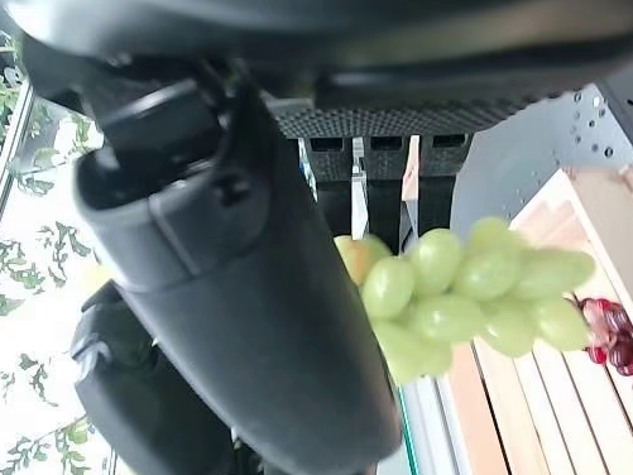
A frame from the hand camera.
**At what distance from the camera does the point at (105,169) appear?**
6.6 cm.

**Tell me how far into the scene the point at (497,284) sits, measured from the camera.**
14.3 cm.

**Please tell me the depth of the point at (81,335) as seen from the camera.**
15.6 cm.

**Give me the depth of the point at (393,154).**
14.5 cm.

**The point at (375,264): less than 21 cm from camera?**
Yes.

